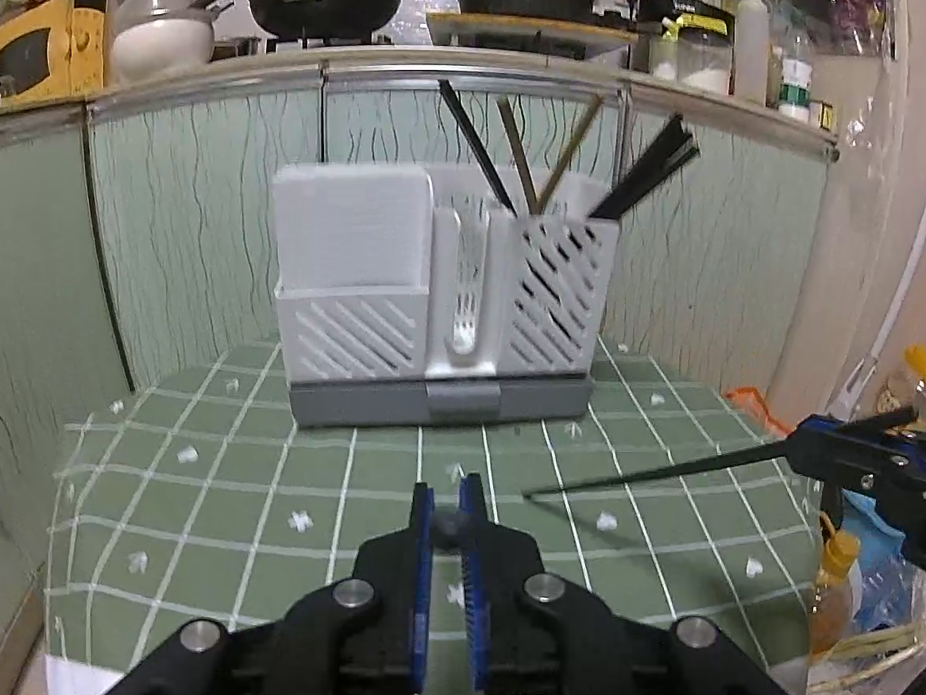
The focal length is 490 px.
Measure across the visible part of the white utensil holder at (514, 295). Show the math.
Actual span: about 16.6 cm
Opposite edges: (444, 166), (451, 379)
Apparent span = sqrt((451 - 444)^2 + (379 - 166)^2) = 213 px
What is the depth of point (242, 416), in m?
0.370
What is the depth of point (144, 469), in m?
0.304
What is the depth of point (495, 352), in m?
0.361
